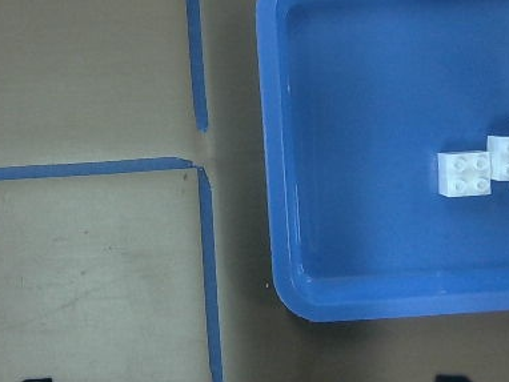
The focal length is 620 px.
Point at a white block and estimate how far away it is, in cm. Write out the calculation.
Location: (464, 172)
Opposite edges: (439, 174), (489, 174)
Apparent size = 489 − 439 = 50 px
Physical size ≈ 3.6 cm
Distance = focal length × physical size / apparent size = 620 × 3.6 / 50 = 44.6 cm
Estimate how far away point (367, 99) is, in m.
0.476
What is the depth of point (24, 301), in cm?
50.2
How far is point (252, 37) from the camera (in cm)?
47.6
